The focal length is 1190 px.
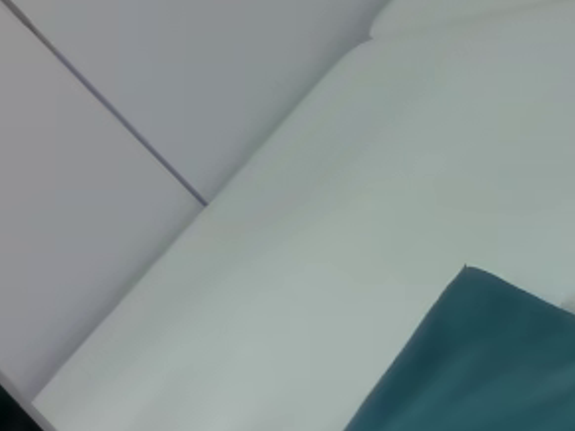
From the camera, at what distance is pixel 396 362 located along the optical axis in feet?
1.681

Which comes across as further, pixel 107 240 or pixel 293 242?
pixel 107 240

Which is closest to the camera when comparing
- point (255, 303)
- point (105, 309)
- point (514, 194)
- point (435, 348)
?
point (435, 348)

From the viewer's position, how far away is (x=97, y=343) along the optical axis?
0.898 metres

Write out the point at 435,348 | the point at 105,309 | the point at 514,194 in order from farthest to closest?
the point at 105,309
the point at 514,194
the point at 435,348

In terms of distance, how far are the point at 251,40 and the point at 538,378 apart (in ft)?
1.969

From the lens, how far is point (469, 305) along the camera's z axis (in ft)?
1.655

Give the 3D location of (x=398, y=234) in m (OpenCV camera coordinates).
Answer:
(0.061, 0.010, 0.658)

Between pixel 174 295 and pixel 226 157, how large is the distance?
164 mm

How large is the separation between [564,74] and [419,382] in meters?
0.249

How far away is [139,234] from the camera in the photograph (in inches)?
37.54

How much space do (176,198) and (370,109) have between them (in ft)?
0.656

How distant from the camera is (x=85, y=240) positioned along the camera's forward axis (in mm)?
936

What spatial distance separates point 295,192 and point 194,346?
0.140 metres

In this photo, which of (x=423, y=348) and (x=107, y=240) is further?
(x=107, y=240)

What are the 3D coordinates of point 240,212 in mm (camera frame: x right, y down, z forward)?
(-35, -2, 883)

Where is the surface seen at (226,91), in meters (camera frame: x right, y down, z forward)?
(-0.049, -0.099, 0.975)

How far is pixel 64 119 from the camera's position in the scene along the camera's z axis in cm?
92.4

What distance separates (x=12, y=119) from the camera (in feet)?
2.984

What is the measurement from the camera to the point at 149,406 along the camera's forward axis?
28.87 inches

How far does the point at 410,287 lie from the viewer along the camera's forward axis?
602 millimetres

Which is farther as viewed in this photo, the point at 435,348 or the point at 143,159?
the point at 143,159

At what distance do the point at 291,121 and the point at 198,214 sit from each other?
0.343ft
